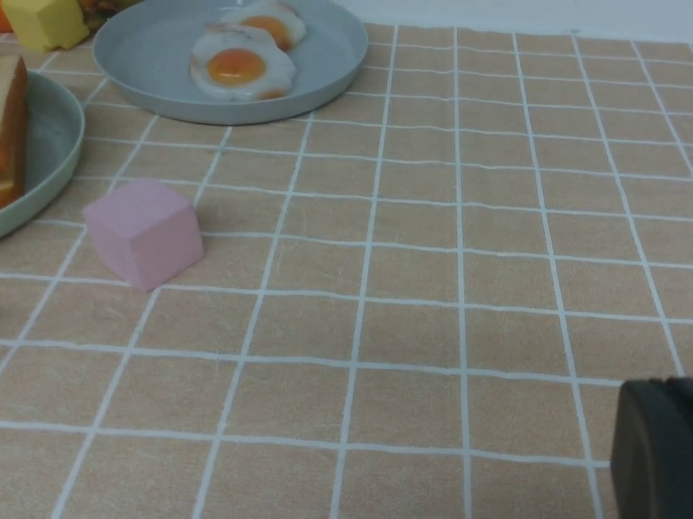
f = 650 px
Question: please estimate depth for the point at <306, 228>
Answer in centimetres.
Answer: 35.5 cm

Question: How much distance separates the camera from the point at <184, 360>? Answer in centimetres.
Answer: 29.0 cm

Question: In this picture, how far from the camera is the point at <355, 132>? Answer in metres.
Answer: 0.425 m

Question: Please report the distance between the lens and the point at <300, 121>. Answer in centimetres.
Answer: 43.6 cm

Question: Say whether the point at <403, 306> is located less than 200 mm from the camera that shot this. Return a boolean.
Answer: false

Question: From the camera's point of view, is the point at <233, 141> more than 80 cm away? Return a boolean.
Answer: false

